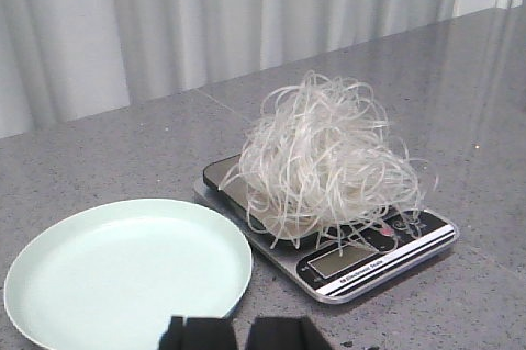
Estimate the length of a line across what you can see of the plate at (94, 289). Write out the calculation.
True size ≈ 18.0 cm
Opposite edges: (25, 336), (226, 219)
Size in the image = √((226 − 25)² + (336 − 219)²) = 233 px
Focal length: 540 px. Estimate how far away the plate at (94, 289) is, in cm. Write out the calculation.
Distance from the camera = focal length × true size / size in the image = 540 × 18.0 / 233 = 41.7 cm
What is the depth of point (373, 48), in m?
0.88
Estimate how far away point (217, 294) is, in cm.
40.3
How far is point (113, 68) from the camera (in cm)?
68.9
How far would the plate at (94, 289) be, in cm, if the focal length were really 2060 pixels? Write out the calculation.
Distance from the camera = focal length × true size / size in the image = 2060 × 18.0 / 233 = 159.1 cm
